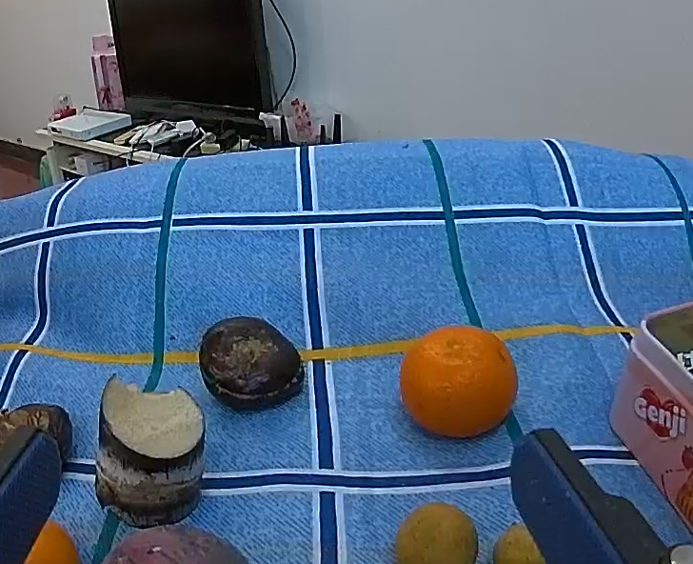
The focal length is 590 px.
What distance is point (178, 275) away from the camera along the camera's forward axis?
327mm

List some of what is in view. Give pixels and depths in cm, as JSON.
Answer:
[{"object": "orange", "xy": [458, 380], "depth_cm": 23.3}, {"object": "cut dark-skinned chunk", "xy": [150, 452], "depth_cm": 20.1}, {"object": "blue checked cloth", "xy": [372, 261], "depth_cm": 33.5}, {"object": "dark round fruit", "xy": [250, 361], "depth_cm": 26.9}]

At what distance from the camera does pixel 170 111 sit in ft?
6.451

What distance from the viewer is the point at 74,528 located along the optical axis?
0.657 ft

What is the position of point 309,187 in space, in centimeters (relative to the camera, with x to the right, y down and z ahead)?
(-2.2, -5.9, 36.2)

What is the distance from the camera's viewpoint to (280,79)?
70.07 inches

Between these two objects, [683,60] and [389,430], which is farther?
[683,60]

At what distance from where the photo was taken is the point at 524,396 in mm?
266

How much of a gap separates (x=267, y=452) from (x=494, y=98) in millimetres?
1314

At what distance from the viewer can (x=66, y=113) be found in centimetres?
227.4

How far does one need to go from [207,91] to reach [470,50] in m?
0.901

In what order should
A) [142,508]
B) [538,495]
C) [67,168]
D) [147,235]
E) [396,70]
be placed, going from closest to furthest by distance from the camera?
[538,495], [142,508], [147,235], [396,70], [67,168]

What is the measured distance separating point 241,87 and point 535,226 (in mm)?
1556

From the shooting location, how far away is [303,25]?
1.637m

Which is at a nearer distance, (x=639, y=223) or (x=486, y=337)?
(x=486, y=337)

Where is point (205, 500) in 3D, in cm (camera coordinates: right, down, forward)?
(-5.5, 8.8, 21.9)

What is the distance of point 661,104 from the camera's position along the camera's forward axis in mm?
1118

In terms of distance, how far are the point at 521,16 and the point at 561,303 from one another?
3.769ft
